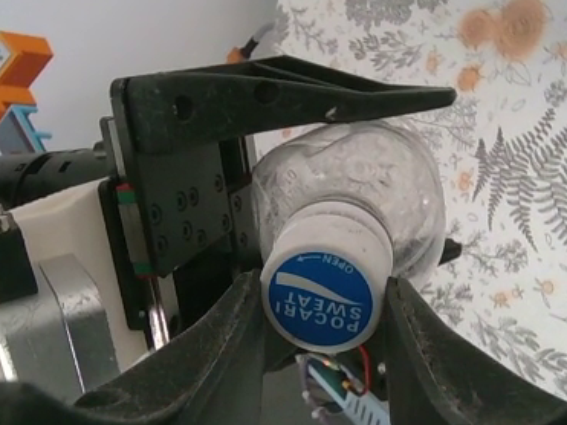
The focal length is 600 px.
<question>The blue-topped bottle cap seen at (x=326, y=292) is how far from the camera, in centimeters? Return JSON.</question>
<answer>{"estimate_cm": 13.2}</answer>
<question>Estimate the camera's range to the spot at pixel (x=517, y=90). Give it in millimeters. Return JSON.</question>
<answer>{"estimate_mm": 424}</answer>
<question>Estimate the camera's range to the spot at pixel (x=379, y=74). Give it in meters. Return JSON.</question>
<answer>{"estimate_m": 0.558}</answer>
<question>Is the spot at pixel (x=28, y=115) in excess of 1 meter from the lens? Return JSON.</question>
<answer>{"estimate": false}</answer>
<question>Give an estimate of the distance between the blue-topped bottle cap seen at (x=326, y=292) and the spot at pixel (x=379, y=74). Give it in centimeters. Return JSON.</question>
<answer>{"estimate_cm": 45.8}</answer>
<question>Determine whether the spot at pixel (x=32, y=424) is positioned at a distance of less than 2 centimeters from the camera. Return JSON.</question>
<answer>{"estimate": false}</answer>
